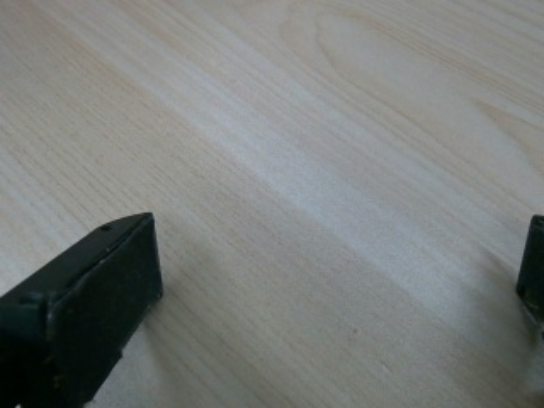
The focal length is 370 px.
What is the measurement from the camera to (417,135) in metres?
0.138

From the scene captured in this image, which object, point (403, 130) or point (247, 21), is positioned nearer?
point (403, 130)

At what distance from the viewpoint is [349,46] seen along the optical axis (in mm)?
160

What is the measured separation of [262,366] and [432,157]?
94 mm

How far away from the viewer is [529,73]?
147 mm

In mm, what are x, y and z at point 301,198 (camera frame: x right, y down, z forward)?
(11, -2, 131)

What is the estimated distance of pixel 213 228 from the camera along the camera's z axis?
0.424ft

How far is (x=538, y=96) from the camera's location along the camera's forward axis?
141 millimetres

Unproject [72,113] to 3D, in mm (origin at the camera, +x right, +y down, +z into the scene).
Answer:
(-80, -37, 156)

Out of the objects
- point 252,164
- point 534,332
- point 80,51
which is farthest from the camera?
point 80,51

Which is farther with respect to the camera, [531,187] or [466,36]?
[466,36]

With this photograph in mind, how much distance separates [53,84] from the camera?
16.3 cm

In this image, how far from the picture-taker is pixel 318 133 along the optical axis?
142 mm

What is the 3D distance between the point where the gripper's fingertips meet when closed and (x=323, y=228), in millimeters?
15

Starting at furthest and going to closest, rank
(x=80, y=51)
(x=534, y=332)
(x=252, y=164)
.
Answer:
(x=80, y=51) > (x=252, y=164) > (x=534, y=332)

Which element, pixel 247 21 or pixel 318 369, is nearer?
pixel 318 369

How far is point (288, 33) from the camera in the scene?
0.166 meters

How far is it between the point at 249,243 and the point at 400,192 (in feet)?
0.184

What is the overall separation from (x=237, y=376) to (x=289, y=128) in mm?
89

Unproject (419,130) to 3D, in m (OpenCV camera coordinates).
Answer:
(0.057, -0.029, 0.139)

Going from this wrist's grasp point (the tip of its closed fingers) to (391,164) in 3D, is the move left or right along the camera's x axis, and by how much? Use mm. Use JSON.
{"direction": "right", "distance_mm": 25}

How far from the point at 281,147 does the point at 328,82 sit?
0.037 meters

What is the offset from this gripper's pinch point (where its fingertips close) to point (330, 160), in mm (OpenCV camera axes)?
(3, -23, 25)

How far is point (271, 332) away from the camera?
11.3 centimetres

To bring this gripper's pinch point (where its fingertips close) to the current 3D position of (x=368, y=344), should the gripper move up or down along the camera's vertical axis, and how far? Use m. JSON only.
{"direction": "down", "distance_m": 0.036}

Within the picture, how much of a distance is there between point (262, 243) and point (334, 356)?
42mm
